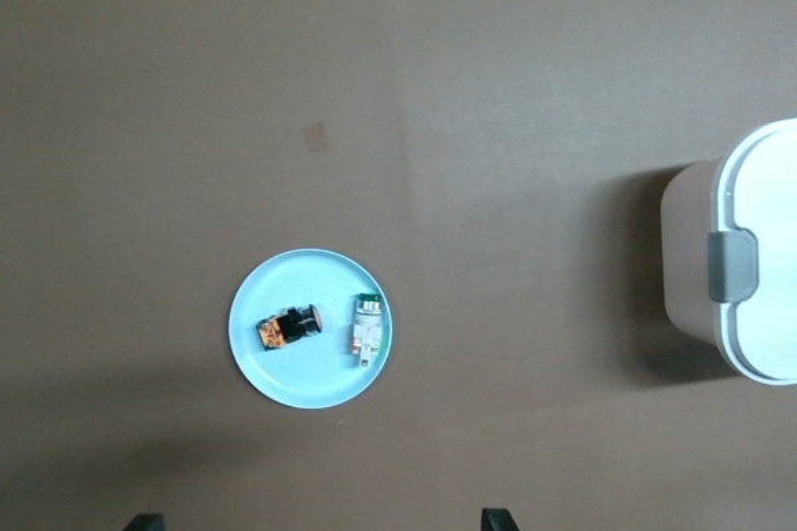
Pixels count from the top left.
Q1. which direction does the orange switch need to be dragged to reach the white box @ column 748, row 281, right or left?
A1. Right.

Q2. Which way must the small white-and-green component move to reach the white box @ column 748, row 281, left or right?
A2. Right.

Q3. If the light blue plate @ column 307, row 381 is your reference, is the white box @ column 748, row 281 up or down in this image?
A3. Up.

